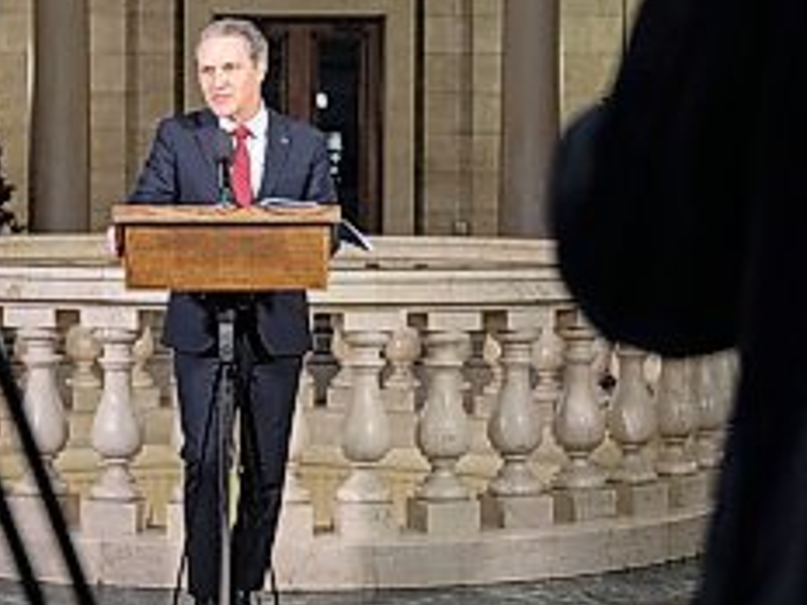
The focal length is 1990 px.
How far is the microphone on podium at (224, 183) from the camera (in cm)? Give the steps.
Opposite edges: (222, 158), (225, 207)
True size ~ 14.9 cm
Size in the image = sqrt((225 - 222)**2 + (207 - 158)**2) = 49 px
Depth = focal length * true size / size in the image = 1990 * 14.9 / 49 = 605.1 cm
